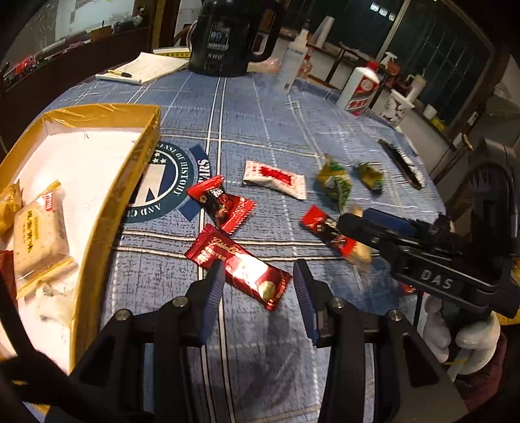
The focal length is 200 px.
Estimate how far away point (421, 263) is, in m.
0.079
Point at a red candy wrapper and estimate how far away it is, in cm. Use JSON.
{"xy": [255, 278], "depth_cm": 14.3}
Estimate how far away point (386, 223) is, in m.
0.163
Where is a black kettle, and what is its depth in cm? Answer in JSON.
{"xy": [228, 50], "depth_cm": 32.7}
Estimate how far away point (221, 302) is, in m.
0.136
